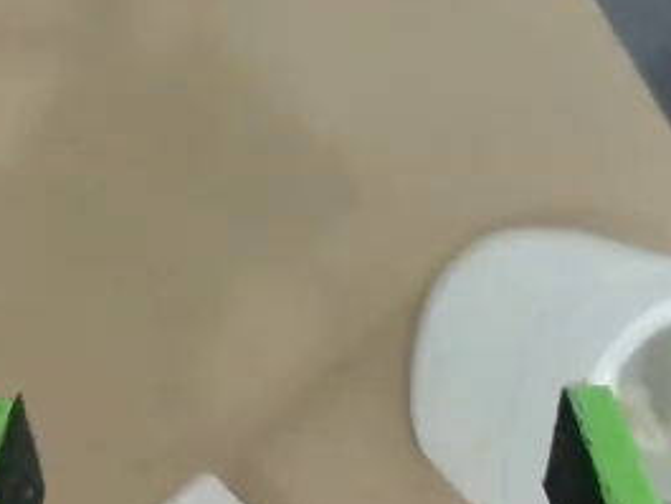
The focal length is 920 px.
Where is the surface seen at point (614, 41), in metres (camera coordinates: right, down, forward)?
(0.138, -0.102, 0.433)

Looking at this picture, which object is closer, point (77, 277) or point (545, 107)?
point (77, 277)

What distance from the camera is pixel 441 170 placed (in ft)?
1.369

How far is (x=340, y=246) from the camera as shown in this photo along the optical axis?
410mm

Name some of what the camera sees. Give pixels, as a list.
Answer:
- white bin (616,363)

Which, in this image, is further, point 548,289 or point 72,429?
point 72,429

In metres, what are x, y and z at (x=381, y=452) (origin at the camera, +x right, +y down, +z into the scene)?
(0.022, 0.097, 0.438)

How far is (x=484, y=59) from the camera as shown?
0.412 meters

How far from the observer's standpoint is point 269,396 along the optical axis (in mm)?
414

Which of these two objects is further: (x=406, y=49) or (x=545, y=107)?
(x=545, y=107)

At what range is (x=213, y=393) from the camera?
40.6 cm

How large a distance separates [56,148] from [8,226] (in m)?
0.038

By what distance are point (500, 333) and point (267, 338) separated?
10.6 centimetres

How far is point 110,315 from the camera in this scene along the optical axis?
0.384 meters

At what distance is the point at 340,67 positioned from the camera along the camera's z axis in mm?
392

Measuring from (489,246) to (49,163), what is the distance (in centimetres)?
19.7

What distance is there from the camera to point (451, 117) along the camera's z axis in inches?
16.26

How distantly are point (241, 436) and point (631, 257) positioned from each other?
0.620 feet
